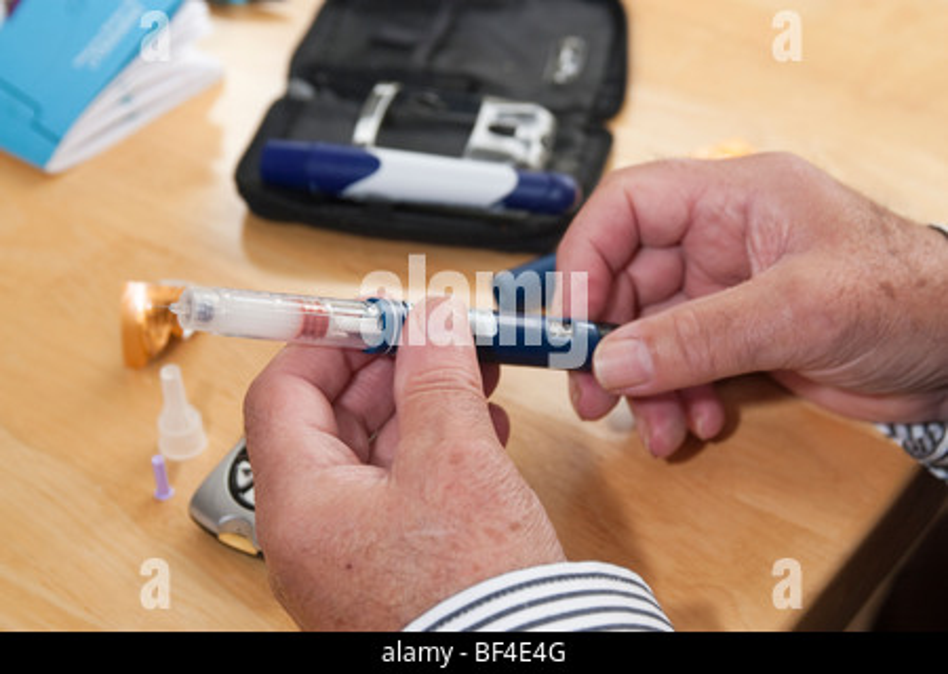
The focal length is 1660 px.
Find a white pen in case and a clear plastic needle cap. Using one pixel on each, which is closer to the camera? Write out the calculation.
White pen in case: pixel (413, 177), depth ≈ 72.0 cm
Clear plastic needle cap: pixel (178, 420), depth ≈ 63.3 cm
Depths: 63.3 < 72.0
Closer to the camera: clear plastic needle cap
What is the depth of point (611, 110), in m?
0.790
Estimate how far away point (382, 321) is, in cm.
58.8
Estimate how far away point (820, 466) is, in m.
0.642
